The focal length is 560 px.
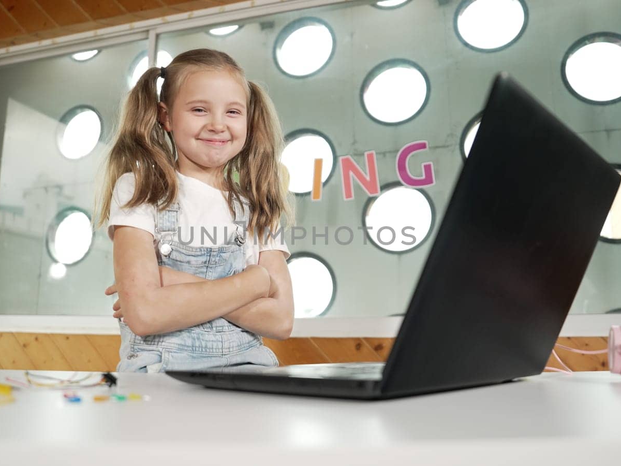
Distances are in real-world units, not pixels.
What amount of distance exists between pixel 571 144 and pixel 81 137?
2.78 m

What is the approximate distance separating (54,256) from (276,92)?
1.38m

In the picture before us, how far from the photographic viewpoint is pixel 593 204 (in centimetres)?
53

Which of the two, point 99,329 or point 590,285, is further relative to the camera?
point 99,329

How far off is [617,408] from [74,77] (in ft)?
10.2

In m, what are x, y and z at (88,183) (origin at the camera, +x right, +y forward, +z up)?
(-1.10, 2.74, 0.25)

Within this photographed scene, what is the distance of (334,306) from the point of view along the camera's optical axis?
7.41 ft

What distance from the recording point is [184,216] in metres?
1.04

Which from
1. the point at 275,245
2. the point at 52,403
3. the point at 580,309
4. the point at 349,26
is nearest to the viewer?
the point at 52,403

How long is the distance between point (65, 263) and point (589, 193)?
2.65m

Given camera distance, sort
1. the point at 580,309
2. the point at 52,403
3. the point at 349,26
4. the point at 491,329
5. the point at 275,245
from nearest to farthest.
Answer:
the point at 52,403
the point at 491,329
the point at 275,245
the point at 580,309
the point at 349,26

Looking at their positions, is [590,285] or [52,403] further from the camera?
[590,285]

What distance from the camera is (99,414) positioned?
26 cm

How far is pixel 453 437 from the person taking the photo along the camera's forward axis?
0.22 meters

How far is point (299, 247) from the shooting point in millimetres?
2332

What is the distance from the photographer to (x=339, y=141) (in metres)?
2.38

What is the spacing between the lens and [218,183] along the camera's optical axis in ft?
3.71

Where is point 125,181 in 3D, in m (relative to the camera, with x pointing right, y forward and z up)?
(-0.34, 1.00, 0.09)

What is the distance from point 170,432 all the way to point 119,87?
9.39ft

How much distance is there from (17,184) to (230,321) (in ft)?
8.09

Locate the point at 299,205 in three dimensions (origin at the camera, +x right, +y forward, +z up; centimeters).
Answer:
(-5, 237, 12)

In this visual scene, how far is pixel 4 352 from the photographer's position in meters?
2.69
